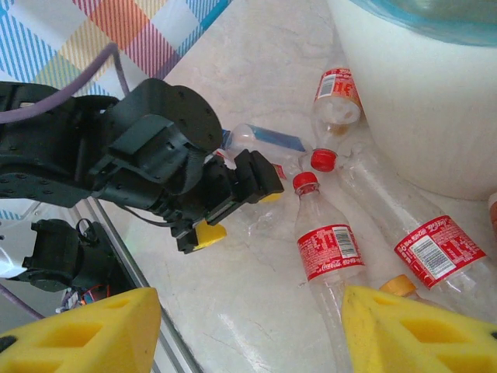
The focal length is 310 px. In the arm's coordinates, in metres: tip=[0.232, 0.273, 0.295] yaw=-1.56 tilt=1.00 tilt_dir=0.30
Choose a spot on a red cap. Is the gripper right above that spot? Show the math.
Red cap: pixel (323, 158)
Going straight down, the gripper lands at: (356, 331)
Gap right in the picture ≈ -0.002 m
Gap up in the picture ≈ 0.191 m
Picture right, in the arm's axes = (cos(yaw), sin(yaw)) = (cos(-1.56), sin(-1.56)) = (0.011, -1.000)
Picture up, in the arm's axes = (-sin(yaw), cos(yaw)) = (1.000, 0.011)
Move = gap right × picture right + gap up × picture up = -0.002 × (0.011, -1.000) + 0.191 × (1.000, 0.011) = (0.191, 0.004) m
Target = tip + move = (0.232, 0.273) + (0.191, 0.004) = (0.423, 0.277) m
Length of the move = √(0.191² + 0.004²) = 0.191 m
Lined up (within 0.02 m)? 0.191 ≥ 0.02, so no
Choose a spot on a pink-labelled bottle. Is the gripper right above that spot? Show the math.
Pink-labelled bottle: pixel (334, 266)
Going straight down, the gripper lands at: (356, 331)
Gap right in the picture ≈ -0.004 m
Gap up in the picture ≈ 0.057 m
Picture right, in the arm's axes = (cos(yaw), sin(yaw)) = (cos(-1.56), sin(-1.56)) = (0.011, -1.000)
Picture up, in the arm's axes = (-sin(yaw), cos(yaw)) = (1.000, 0.011)
Move = gap right × picture right + gap up × picture up = -0.004 × (0.011, -1.000) + 0.057 × (1.000, 0.011) = (0.057, 0.005) m
Target = tip + move = (0.232, 0.273) + (0.057, 0.005) = (0.289, 0.278) m
Length of the move = √(0.057² + 0.005²) = 0.057 m
Lined up (within 0.02 m)? 0.057 ≥ 0.02, so no
